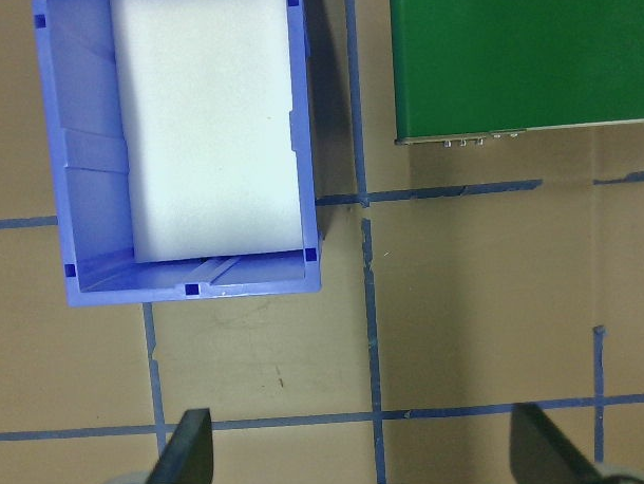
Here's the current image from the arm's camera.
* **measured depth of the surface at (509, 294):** 20.1 inches
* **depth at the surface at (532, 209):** 19.6 inches
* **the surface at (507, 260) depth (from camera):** 19.9 inches
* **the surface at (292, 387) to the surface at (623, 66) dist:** 17.2 inches
